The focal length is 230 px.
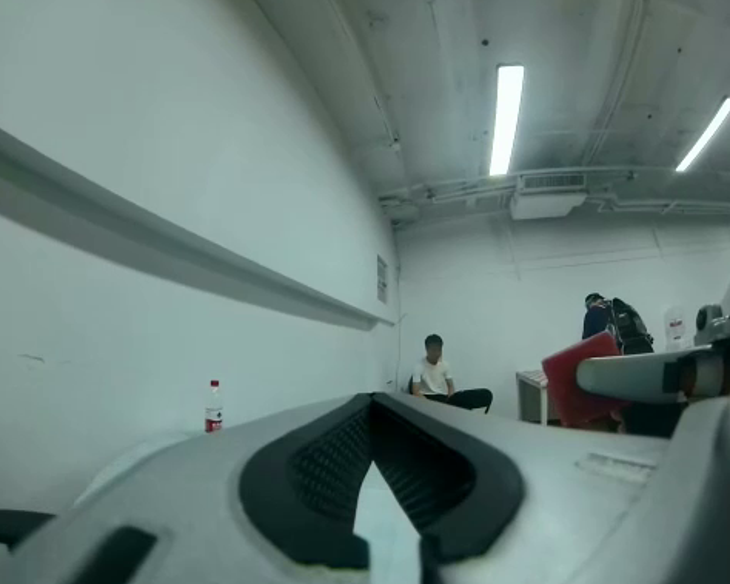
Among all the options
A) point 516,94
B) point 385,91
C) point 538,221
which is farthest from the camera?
point 538,221

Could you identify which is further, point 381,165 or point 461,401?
point 381,165

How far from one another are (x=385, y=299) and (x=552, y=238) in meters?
2.644

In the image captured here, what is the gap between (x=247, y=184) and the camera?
94.1cm

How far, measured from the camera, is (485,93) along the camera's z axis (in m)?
1.579

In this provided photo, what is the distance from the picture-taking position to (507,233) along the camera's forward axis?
307.6cm

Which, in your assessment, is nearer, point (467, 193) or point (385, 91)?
point (385, 91)

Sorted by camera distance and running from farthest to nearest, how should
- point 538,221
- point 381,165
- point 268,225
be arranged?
point 538,221
point 381,165
point 268,225

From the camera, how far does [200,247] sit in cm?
82.2

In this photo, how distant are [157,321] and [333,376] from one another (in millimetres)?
1412

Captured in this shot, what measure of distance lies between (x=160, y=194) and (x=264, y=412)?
1126 mm

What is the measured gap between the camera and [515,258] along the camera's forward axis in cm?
297.6

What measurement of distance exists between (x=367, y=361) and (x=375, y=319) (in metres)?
0.502

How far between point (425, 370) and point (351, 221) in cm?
174.7

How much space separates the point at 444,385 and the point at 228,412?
220.6 cm

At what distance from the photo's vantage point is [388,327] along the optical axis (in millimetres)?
3151

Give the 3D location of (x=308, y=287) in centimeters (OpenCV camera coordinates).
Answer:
(-34.0, -2.7, 138.1)

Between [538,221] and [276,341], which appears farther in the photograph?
[538,221]

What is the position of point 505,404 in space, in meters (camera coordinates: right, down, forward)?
(1.854, 1.491, 2.647)

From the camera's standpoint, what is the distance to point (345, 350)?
2.112 metres

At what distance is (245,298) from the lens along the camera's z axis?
1.112 metres

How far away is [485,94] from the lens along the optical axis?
159.5 cm

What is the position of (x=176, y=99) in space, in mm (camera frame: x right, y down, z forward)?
(-705, -717, 560)
